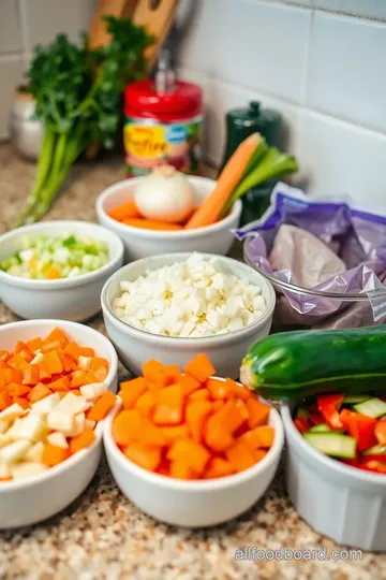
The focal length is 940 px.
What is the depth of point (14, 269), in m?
0.85
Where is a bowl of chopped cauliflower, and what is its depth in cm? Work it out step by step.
Location: (187, 310)
Edge pixels: (103, 313), (272, 308)
Size in pixels = √((272 − 103)² + (313 − 308)²) = 169 px
Actual size ≈ 13.7 cm
Distance from the camera = focal length × actual size ÷ size in pixels = 940 × 13.7 ÷ 169 = 76.2 cm
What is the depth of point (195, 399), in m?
0.67
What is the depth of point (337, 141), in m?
0.94
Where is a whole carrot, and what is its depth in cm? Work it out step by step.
Location: (224, 184)
Edge pixels: (191, 229), (258, 133)
Size in pixels = √((258 − 191)² + (229 − 133)²) = 117 px
Actual size ≈ 11.4 cm
Distance from the camera = focal length × actual size ÷ size in pixels = 940 × 11.4 ÷ 117 = 91.6 cm
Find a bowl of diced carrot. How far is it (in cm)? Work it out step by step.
Location: (191, 443)
Edge pixels: (109, 415), (272, 475)
Size in pixels = √((272 − 109)² + (475 − 415)²) = 174 px
Actual size ≈ 12.1 cm
Distance from the camera = focal length × actual size ÷ size in pixels = 940 × 12.1 ÷ 174 = 65.4 cm
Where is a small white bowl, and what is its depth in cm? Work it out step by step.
Location: (193, 492)
Edge pixels: (116, 481), (268, 483)
Size in pixels = √((268 − 116)² + (483 − 481)²) = 152 px
Actual size ≈ 10.4 cm
Distance from the camera = focal length × actual size ÷ size in pixels = 940 × 10.4 ÷ 152 = 64.3 cm
